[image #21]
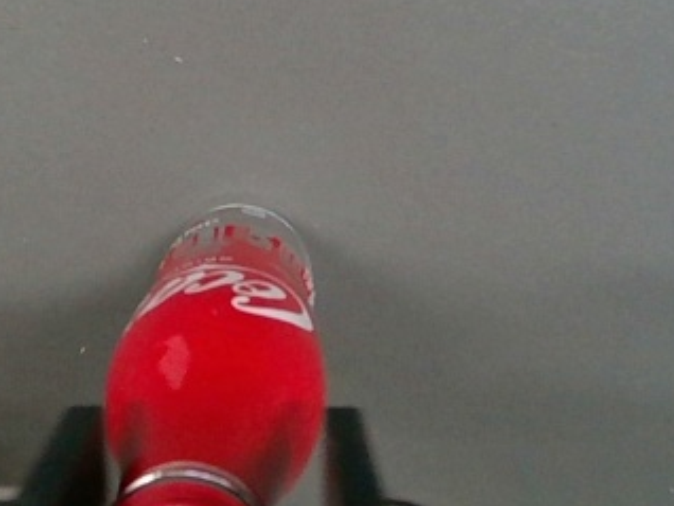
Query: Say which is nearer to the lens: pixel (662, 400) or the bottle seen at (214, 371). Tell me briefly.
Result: The bottle seen at (214, 371) is closer.
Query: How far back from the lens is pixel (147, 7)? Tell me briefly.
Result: About 0.273 m from the camera.
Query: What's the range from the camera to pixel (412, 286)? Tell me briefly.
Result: I'd say 0.309 m.
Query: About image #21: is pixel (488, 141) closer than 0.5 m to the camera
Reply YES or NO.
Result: YES
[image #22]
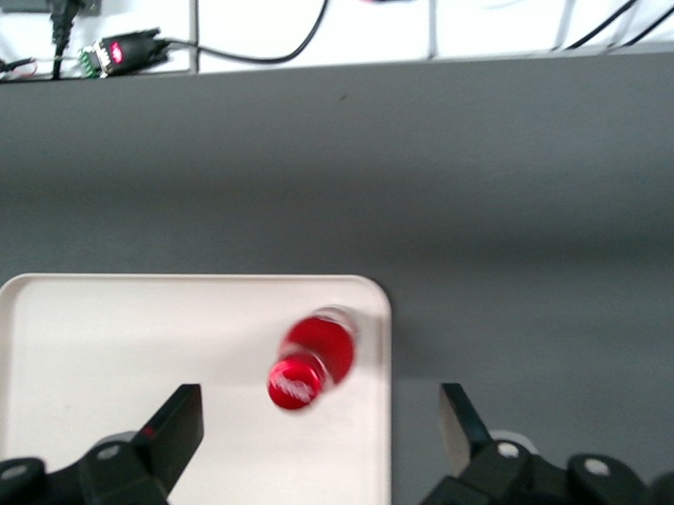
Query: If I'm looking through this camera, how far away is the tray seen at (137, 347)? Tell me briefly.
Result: The camera is 0.389 m from the tray seen at (137, 347).
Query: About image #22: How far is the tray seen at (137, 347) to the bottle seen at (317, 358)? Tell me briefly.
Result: Roughly 0.221 m.
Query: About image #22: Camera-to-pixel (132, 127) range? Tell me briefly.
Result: Its depth is about 0.404 m.
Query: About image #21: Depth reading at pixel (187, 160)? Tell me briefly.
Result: Close to 0.288 m.
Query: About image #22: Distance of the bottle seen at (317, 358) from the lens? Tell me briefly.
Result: Close to 0.265 m.
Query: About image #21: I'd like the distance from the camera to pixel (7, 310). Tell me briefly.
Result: 0.296 m, roughly.
